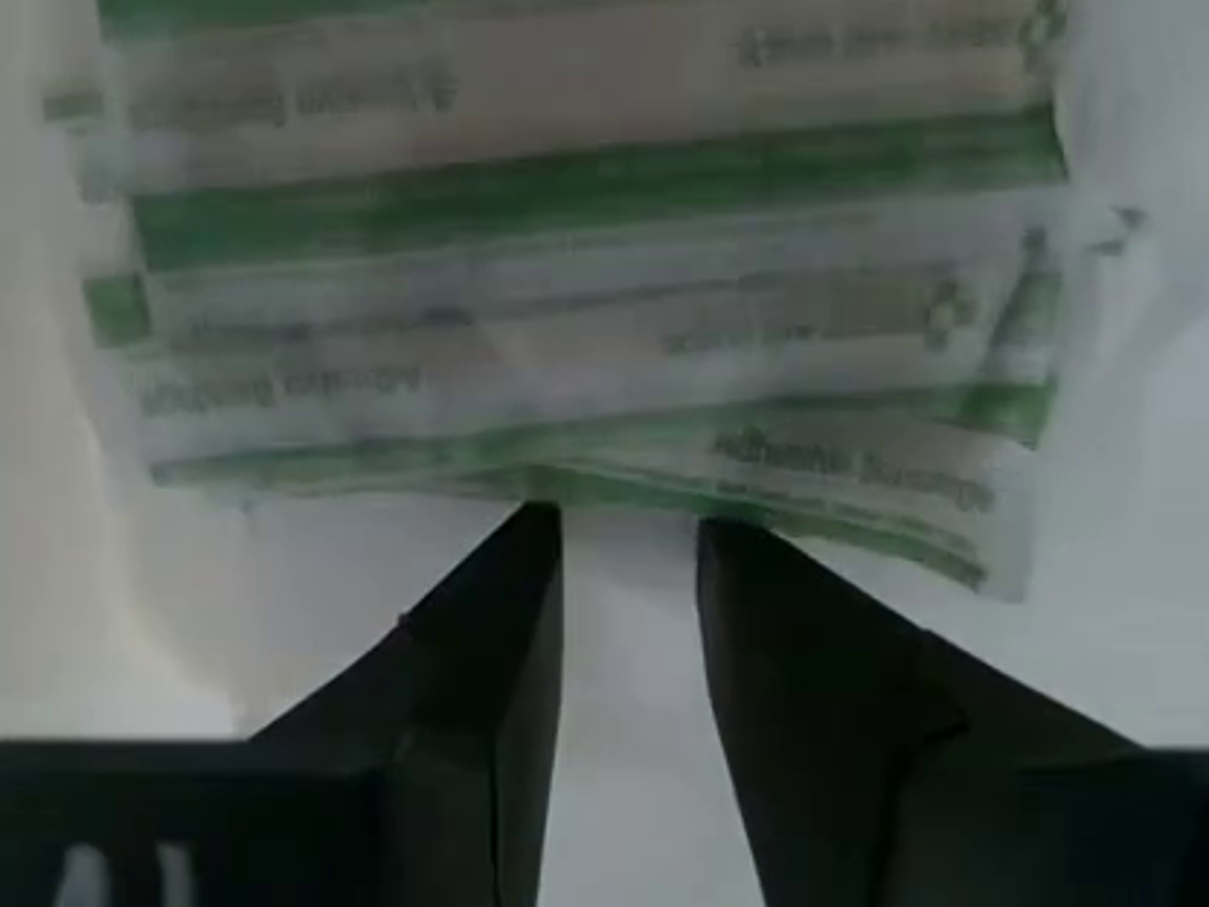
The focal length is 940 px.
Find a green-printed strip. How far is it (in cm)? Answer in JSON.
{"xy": [730, 175], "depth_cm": 9.2}
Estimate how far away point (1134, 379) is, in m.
0.103
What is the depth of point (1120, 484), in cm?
11.0
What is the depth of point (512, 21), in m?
0.087
